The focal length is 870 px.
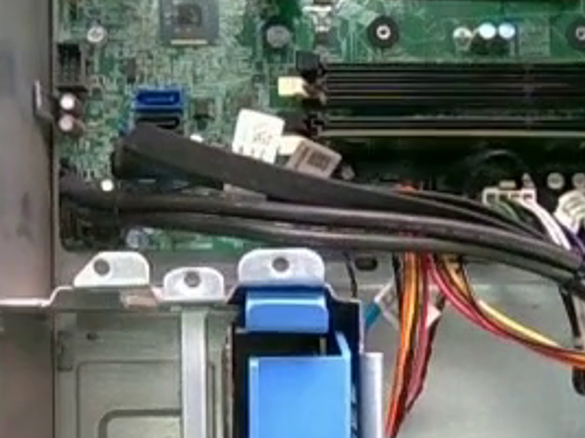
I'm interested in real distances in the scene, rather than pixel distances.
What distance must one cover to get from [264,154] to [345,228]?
0.103 ft

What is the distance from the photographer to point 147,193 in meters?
0.262

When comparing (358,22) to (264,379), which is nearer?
(264,379)

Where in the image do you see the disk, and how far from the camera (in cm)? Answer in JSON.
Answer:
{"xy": [296, 430], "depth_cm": 17.2}

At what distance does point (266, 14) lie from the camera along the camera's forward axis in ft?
1.070

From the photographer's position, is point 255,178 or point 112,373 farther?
point 112,373

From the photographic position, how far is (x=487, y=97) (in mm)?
319

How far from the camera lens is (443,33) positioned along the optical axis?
12.91 inches

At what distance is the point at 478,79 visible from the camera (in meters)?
0.321

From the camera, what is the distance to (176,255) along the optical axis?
0.319 metres

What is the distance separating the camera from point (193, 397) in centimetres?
17.5

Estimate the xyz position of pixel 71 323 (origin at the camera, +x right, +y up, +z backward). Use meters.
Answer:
(-0.083, -0.039, -0.322)

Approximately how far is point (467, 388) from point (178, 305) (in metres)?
0.184

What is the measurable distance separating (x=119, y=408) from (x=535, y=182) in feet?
0.570

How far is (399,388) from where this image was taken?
260 mm

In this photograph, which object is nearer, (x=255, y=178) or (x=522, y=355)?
(x=255, y=178)

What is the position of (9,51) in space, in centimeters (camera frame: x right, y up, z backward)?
(-8.4, 5.0, -26.5)

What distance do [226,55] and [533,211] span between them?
123 mm
